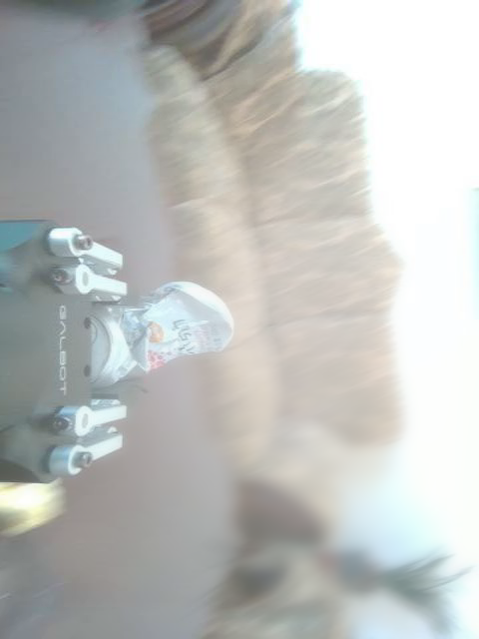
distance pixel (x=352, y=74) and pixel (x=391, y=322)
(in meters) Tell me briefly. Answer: I get 1.30 meters.
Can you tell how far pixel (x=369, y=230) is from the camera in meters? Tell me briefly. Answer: Pixel (x=369, y=230) sits about 1.76 meters away.
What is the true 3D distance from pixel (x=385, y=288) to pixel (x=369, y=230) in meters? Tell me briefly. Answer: Roughly 0.32 meters in a straight line.
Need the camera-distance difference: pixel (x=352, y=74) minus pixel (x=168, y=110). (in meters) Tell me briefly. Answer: Something like 0.50 meters.
